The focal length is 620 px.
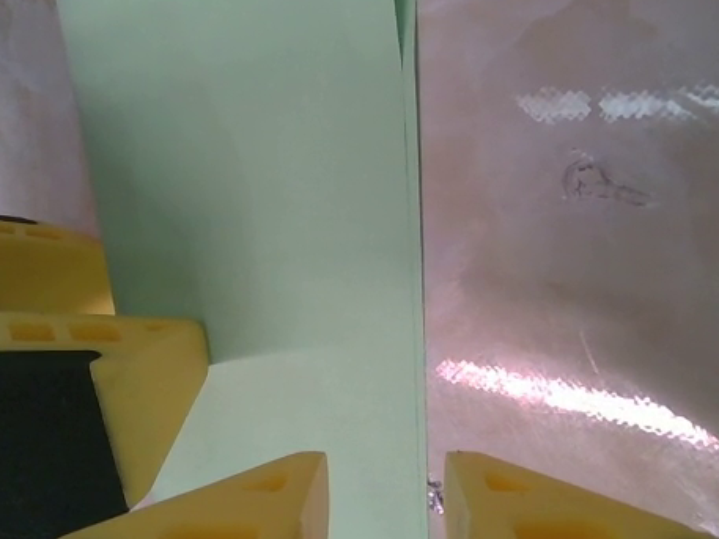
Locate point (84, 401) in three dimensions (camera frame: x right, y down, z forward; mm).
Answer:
(-48, 23, 110)

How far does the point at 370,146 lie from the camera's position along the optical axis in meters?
0.126

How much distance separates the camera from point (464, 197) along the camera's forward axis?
0.116 metres

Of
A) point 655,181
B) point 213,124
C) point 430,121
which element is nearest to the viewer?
point 655,181

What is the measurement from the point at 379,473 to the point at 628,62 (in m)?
0.105

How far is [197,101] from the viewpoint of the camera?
0.143 metres

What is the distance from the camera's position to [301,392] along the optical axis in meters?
0.156

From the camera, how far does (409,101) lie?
0.118 m

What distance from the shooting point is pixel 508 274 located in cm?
11.4

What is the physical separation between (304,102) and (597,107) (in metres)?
0.061

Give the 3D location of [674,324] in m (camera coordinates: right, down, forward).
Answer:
(0.051, 0.009, 0.098)

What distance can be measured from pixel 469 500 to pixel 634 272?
0.050 m

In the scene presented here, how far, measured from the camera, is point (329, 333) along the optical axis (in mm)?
146

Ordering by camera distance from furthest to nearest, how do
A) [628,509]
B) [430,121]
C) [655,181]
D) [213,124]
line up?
[213,124], [430,121], [655,181], [628,509]

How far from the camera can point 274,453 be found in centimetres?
16.9

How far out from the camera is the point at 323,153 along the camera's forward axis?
0.132 metres

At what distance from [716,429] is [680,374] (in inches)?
0.40

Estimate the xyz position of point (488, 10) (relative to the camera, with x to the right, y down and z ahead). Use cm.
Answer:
(2.2, -4.5, 10.4)

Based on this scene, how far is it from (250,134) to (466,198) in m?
0.053

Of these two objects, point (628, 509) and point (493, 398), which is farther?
point (493, 398)

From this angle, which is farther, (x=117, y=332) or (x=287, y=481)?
(x=117, y=332)

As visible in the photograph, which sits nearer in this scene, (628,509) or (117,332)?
(628,509)

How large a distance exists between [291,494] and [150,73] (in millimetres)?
110
